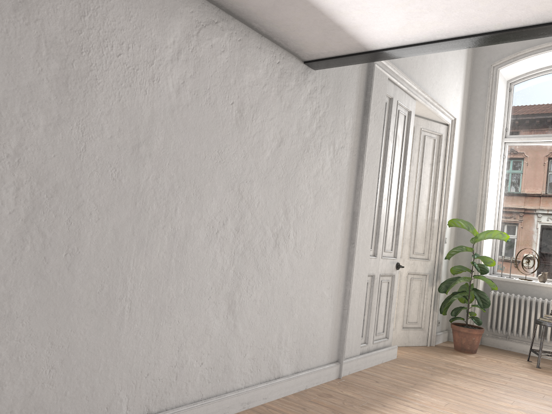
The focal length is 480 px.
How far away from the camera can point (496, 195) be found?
6.78m

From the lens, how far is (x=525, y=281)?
6.22m

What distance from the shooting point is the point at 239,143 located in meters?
3.02

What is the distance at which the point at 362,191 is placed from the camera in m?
4.36

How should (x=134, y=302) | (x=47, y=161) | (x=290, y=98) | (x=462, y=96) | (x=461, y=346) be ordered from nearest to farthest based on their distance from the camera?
(x=47, y=161) < (x=134, y=302) < (x=290, y=98) < (x=461, y=346) < (x=462, y=96)

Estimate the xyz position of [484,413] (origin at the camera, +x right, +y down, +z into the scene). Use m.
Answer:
(1.60, 1.55, 3.66)

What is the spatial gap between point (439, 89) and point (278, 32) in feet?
11.0

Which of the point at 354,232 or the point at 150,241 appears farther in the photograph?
the point at 354,232

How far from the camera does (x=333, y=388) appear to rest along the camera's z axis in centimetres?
384

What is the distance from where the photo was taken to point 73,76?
213cm

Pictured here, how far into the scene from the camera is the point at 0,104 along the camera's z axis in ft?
6.23

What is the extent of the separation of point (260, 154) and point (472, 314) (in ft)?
14.1

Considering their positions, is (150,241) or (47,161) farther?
(150,241)

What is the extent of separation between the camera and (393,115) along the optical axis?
4.83 meters

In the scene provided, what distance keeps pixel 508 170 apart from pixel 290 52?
15.4ft

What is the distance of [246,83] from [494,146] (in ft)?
15.4

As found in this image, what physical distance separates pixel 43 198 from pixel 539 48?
641cm

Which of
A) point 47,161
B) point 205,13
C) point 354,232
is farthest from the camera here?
point 354,232

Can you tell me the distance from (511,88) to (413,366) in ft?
14.3

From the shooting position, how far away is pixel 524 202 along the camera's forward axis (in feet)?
21.7

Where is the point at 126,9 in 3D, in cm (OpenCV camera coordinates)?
(-72, -98, 232)

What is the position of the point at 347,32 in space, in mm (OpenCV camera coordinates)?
(437, -1096, 2927)

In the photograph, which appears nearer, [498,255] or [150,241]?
[150,241]
